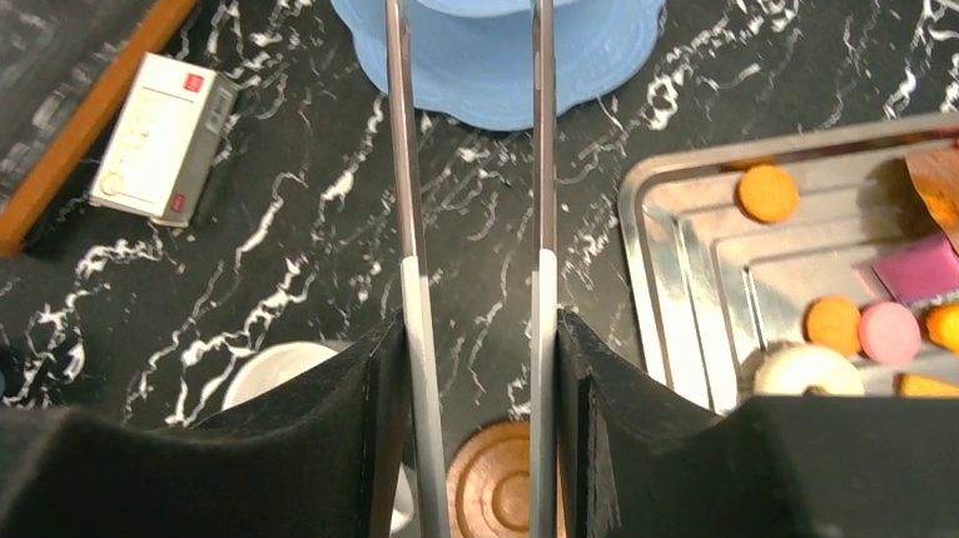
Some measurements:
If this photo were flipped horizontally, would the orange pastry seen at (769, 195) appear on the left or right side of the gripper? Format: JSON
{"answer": "left"}
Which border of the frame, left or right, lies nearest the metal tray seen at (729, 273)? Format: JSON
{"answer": "right"}
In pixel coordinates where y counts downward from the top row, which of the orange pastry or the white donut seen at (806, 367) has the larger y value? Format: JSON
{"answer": "the white donut"}
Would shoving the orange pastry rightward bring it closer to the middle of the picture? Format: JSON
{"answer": "no"}
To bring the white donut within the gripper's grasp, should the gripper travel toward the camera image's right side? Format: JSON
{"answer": "yes"}
